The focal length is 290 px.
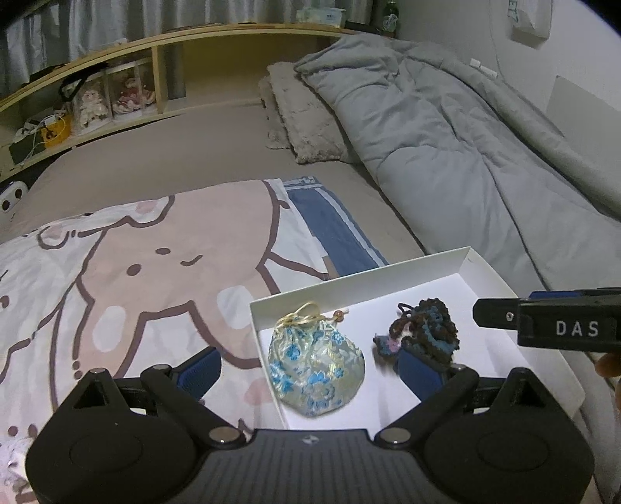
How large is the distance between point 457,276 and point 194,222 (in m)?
0.405

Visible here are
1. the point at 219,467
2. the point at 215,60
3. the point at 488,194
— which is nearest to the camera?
the point at 219,467

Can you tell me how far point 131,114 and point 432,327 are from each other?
1.075 meters

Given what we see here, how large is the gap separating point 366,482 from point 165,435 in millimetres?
46

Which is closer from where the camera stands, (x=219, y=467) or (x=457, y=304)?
(x=219, y=467)

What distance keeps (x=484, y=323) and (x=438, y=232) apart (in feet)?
0.981

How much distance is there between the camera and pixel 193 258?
1.216ft

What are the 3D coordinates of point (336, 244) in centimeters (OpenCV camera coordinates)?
(3.6, -5.5, 40.4)

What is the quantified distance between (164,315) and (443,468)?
0.331m

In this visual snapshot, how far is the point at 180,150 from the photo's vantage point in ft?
2.017

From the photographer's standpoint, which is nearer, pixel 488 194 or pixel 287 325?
pixel 287 325

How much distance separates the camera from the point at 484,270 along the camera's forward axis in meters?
0.348

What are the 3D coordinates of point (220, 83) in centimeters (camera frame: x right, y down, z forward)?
(-36.4, -80.6, 91.7)

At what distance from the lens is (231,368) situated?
28.0 cm

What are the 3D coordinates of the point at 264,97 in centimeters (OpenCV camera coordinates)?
(-14.7, -59.1, 77.6)

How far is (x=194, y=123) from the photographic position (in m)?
0.713

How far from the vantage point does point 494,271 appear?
0.334 m

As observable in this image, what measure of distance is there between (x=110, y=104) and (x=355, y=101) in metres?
0.859

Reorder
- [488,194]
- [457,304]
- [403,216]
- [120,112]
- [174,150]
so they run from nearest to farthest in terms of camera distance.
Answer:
[457,304] < [488,194] < [403,216] < [174,150] < [120,112]

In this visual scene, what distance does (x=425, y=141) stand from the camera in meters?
0.473

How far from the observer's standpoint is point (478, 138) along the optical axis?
1.458 ft

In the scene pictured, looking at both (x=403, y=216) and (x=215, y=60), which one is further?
(x=215, y=60)

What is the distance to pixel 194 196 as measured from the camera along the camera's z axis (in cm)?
44.8
